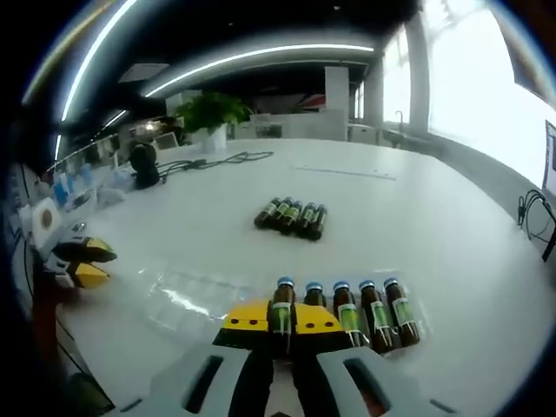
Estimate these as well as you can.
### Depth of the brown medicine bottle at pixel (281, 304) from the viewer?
About 0.108 meters

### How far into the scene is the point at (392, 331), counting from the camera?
About 0.100 meters

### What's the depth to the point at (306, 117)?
About 1.408 meters

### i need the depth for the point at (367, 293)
About 0.135 meters

